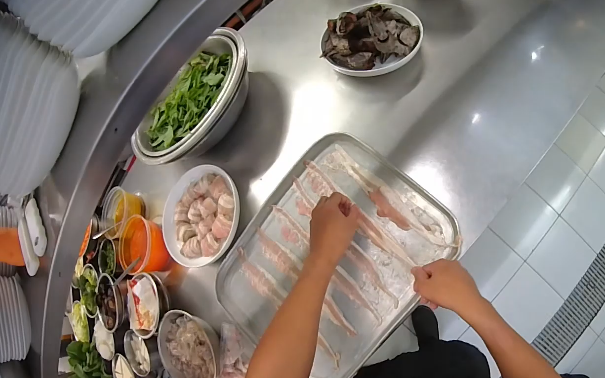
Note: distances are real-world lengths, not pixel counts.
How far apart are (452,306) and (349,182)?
0.31 meters

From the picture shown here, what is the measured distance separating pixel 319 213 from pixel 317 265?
0.338 ft

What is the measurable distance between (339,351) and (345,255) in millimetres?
188

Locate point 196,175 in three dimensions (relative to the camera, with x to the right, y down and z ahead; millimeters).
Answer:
(-264, -43, 720)

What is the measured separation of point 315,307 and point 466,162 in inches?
15.95

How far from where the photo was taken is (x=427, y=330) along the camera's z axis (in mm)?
1077

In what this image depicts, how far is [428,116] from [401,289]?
0.36 metres

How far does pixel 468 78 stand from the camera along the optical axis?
571mm

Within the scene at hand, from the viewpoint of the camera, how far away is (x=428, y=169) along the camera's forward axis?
0.56 m

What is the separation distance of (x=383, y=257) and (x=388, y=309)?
9.9 cm

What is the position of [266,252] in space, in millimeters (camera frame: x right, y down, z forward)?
(-78, 127, 624)

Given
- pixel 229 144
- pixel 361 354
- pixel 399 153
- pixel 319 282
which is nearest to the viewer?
pixel 319 282

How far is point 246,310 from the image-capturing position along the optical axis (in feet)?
2.01

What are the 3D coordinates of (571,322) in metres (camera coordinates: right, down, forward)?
(1.256, 0.608, 0.912)

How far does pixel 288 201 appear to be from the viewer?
2.089ft

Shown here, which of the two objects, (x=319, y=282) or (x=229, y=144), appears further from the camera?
(x=229, y=144)

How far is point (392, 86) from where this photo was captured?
632 millimetres

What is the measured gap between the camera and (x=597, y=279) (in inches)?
35.33

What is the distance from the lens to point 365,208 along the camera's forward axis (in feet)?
1.89

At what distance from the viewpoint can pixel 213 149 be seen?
2.543ft

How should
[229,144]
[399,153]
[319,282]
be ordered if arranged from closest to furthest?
[319,282], [399,153], [229,144]

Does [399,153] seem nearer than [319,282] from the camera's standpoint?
No
